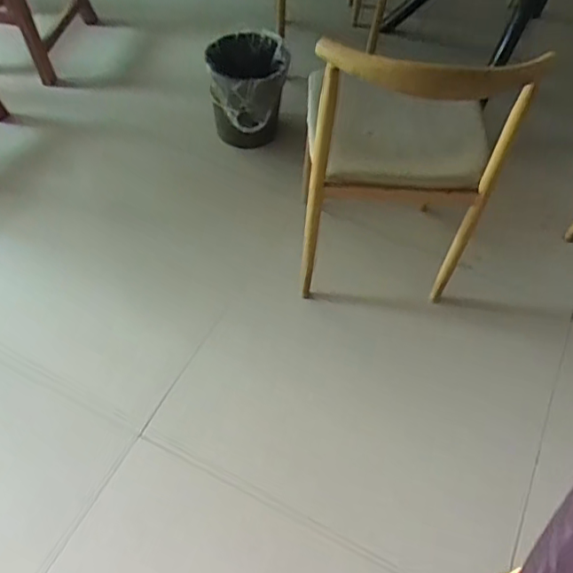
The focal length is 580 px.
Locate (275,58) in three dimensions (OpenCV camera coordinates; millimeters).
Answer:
(-29, -588, 1482)

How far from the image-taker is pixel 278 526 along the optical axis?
3.713 ft

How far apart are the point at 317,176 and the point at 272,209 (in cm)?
69.4

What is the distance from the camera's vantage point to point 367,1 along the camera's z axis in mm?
1708

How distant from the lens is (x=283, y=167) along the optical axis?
65.79 inches

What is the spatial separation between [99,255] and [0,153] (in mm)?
428

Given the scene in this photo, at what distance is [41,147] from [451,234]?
1225 millimetres

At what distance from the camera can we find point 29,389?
1.280m

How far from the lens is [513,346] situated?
1478 mm

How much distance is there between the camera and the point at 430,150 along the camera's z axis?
1244 mm

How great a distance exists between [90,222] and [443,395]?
1192 millimetres

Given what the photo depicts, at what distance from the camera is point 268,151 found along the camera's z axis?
1624mm

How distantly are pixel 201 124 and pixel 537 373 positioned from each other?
1.188m

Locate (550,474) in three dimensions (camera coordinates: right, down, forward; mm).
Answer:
(613, 436, 1338)

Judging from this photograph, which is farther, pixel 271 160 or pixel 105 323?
pixel 105 323

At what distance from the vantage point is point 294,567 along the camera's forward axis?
43.20 inches

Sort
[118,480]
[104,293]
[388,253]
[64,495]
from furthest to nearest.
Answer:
[104,293] > [388,253] > [64,495] > [118,480]

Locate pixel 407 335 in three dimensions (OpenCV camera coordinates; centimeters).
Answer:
(30.9, 12.6, 146.9)

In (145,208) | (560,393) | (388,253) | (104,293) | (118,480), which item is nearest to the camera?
(118,480)

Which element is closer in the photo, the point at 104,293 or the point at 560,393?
the point at 560,393

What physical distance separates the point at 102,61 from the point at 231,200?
1.772ft

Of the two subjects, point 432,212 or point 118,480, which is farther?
point 432,212

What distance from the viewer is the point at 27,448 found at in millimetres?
1311
